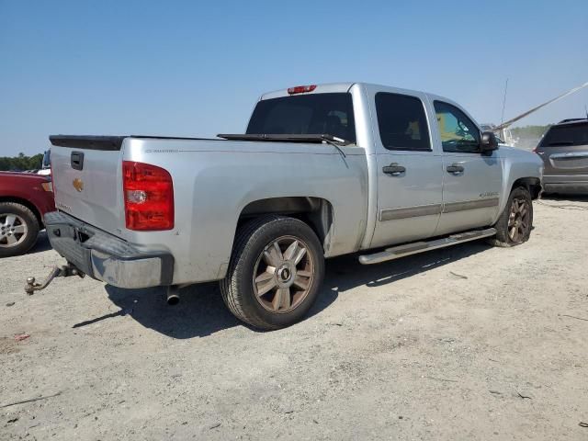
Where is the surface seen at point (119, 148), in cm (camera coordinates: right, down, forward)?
(-107, -44, 276)

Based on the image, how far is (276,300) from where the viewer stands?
3352 millimetres

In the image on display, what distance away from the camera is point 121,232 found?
9.39 ft

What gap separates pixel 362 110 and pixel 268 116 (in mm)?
1248

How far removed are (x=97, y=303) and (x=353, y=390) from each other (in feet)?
8.40

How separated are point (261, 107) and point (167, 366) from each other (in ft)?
9.83

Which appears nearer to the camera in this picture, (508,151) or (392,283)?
(392,283)

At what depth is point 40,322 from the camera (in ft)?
11.8

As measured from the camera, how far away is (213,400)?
8.19 ft

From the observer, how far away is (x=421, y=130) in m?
4.45

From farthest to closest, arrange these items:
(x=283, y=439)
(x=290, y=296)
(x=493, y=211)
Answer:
(x=493, y=211)
(x=290, y=296)
(x=283, y=439)

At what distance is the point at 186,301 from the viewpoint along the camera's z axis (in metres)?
4.05

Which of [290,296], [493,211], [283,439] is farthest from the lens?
[493,211]

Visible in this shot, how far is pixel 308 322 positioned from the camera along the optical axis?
3.54 m

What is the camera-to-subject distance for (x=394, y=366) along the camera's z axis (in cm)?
284

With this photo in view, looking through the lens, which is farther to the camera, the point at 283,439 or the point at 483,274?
the point at 483,274

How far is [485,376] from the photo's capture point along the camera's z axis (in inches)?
106

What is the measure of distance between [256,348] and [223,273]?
0.58m

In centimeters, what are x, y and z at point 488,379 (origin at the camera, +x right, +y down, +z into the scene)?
(115, 94, 265)

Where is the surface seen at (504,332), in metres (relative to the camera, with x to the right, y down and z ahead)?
(1.56, 0.82, 3.31)

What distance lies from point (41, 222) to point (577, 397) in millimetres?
6272

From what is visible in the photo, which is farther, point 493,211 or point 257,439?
point 493,211

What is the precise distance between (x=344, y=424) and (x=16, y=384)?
1953mm
